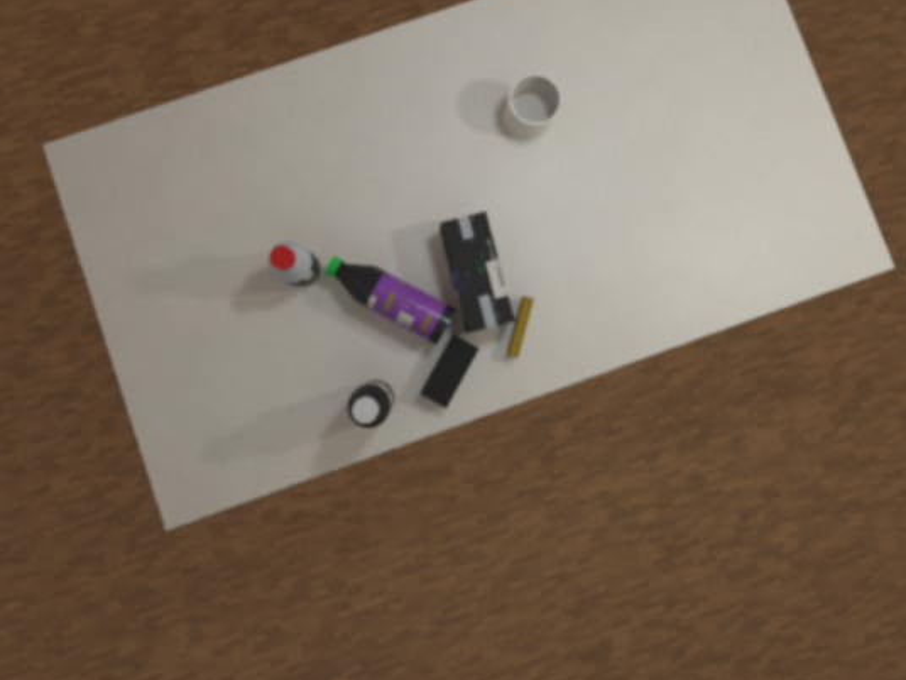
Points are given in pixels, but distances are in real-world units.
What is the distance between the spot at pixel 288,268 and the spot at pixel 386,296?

around 13.5 centimeters

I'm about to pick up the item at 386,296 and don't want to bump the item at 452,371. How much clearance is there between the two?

around 1.2 centimeters

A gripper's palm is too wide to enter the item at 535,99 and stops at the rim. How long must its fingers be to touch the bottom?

around 5.3 centimeters

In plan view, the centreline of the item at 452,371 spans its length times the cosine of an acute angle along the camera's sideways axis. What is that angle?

around 61 deg

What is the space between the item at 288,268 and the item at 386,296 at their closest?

around 1.2 centimeters

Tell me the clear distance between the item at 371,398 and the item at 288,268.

around 16.1 centimeters

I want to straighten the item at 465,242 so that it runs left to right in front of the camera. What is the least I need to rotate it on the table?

around 76 deg

